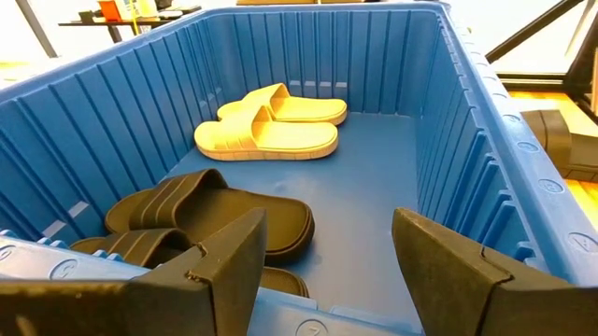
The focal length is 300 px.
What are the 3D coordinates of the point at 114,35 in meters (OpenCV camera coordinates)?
(-1.578, -1.140, 2.518)

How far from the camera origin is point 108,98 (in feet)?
1.196

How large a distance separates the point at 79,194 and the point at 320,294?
29.2 cm

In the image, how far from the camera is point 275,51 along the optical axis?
0.580 metres

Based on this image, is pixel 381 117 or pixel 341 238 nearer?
pixel 341 238

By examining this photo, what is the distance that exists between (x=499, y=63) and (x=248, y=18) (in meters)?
0.583

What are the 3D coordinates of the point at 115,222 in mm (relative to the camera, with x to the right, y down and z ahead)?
(-219, 61, 353)

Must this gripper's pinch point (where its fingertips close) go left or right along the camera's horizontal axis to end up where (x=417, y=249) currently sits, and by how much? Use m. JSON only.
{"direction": "right", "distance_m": 0.023}

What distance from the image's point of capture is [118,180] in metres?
0.388

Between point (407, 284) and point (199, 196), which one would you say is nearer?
point (407, 284)

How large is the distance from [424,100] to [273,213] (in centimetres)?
32.5

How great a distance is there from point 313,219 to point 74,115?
0.952ft

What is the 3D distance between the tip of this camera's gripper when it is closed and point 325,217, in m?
0.288

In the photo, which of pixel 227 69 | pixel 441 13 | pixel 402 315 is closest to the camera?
pixel 402 315

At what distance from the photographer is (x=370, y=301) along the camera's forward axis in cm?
29.7

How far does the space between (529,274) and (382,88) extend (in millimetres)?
547

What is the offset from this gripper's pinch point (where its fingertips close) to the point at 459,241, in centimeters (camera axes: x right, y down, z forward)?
(3.0, -0.1, -3.3)

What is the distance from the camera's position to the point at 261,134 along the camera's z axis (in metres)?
0.517

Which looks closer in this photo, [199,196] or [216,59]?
[199,196]

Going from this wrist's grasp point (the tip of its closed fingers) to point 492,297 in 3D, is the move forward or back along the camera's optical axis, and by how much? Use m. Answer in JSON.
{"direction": "back", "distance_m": 0.052}

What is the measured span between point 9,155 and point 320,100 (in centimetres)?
46.7

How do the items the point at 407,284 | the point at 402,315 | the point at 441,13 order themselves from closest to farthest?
the point at 407,284 → the point at 402,315 → the point at 441,13

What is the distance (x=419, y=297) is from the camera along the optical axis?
0.284 ft

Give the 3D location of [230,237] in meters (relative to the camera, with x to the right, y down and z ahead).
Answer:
(-0.019, 0.018, 0.079)

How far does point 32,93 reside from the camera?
0.944 feet

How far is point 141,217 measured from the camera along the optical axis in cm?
33.7

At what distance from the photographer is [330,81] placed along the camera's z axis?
0.588m
